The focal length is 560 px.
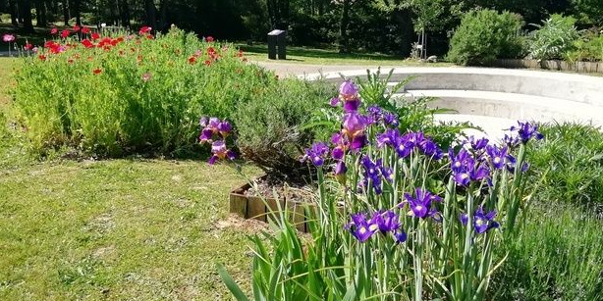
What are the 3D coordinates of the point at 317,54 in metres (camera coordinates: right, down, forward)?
(0.60, -3.57, 20.75)

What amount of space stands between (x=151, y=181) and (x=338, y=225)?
2984 mm

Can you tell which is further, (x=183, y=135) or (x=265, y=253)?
(x=183, y=135)

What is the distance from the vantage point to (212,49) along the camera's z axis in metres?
7.42

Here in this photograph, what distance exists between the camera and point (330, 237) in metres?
2.33

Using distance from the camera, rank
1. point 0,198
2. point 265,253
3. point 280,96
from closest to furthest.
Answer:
point 265,253 < point 0,198 < point 280,96

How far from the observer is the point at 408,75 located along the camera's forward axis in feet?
33.6

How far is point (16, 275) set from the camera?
3.22m

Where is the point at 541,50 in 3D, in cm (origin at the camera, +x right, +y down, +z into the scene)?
(540, -226, 1244)

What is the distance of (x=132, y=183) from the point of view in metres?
4.86

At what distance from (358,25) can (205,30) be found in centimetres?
773

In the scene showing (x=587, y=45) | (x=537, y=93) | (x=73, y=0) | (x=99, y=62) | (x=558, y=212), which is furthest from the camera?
(x=73, y=0)

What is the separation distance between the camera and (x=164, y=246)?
3.63 metres

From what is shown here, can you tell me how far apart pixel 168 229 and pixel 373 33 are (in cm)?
2311

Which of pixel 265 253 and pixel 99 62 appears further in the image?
pixel 99 62

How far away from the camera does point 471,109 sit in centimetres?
897

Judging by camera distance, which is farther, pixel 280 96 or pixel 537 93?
pixel 537 93

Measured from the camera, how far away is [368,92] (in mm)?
4259

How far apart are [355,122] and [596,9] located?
84.9 feet

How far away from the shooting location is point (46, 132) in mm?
5666

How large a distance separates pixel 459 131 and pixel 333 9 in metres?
25.3

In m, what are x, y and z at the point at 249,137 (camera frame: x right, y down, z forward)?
(-0.43, -0.11, 4.64)

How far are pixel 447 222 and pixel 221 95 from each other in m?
4.37
